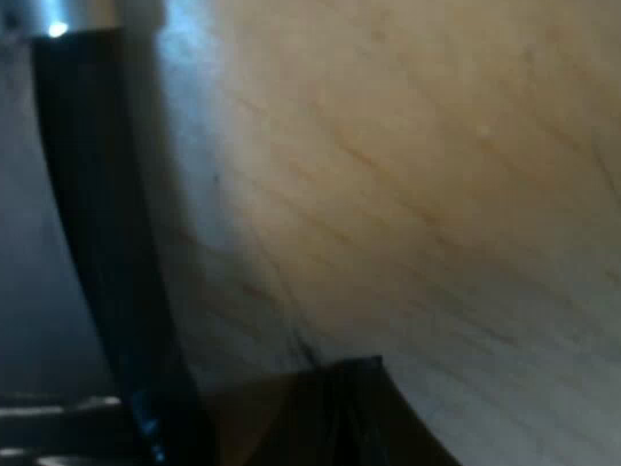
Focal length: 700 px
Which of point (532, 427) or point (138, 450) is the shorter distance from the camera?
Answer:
Closer: point (138, 450)
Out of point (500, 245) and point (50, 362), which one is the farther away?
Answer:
Point (500, 245), it's more distant.
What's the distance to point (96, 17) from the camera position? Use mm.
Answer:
It's 79 millimeters away.
